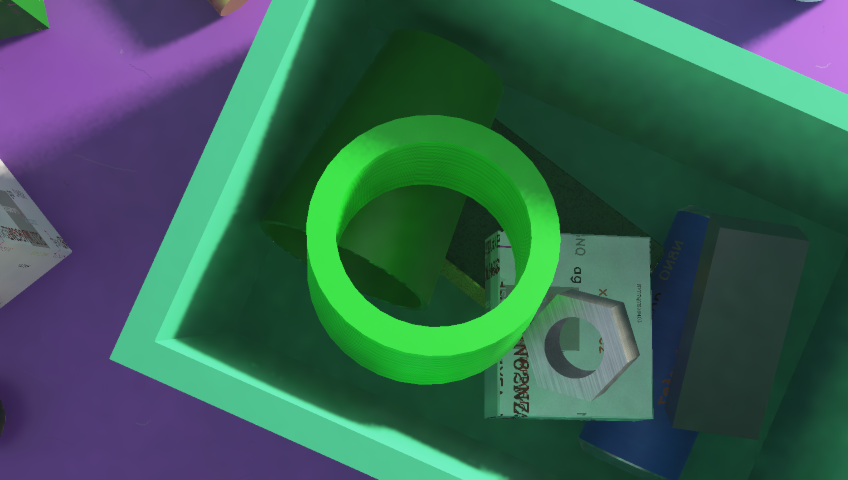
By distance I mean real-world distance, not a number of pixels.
* **the point at (291,349) distance from the point at (304,62):** 20 cm.
* **the block at pixel (735,326) camera range:** 65 cm.
* **the cup at pixel (400,214) distance from lens:** 61 cm.
* **closer one (the nut at pixel (551,355), the point at (225,77)):** The nut at pixel (551,355).
